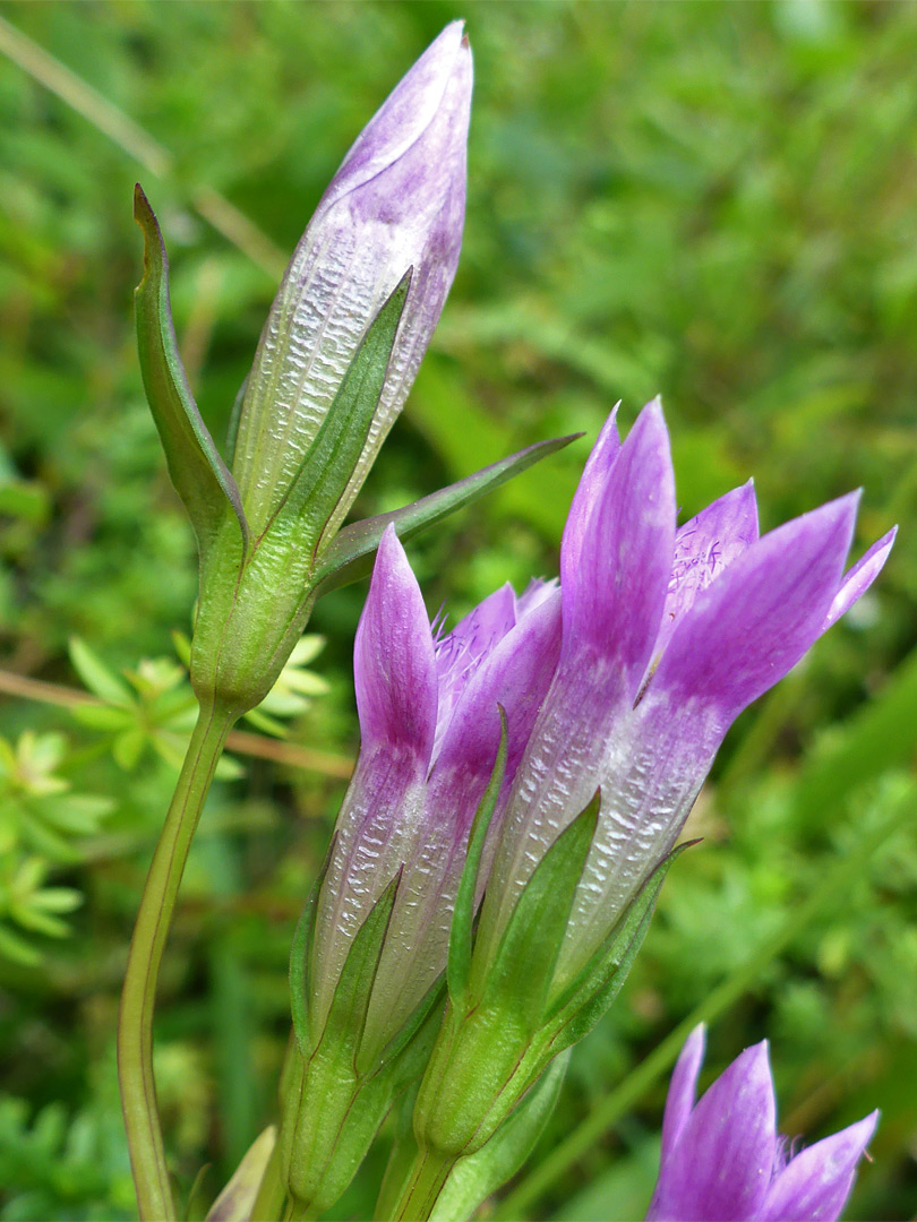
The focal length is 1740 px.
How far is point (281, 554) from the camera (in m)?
0.070
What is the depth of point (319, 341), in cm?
7.1
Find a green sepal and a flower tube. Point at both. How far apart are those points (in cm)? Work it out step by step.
Green sepal: at (178, 396), depth ≈ 6.7 cm
Flower tube: at (619, 762), depth ≈ 6.5 cm
Gap in the image plane ≈ 2.2 cm
Depth gap = 6.7 - 6.5 = 0.2 cm
Straight-line distance = √(gap in the image plane² + depth gap²) = √(2.2² + 0.2²) = 2.2 cm
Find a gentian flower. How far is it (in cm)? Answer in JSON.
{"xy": [316, 379], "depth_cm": 7.1}
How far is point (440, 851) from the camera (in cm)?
6.9
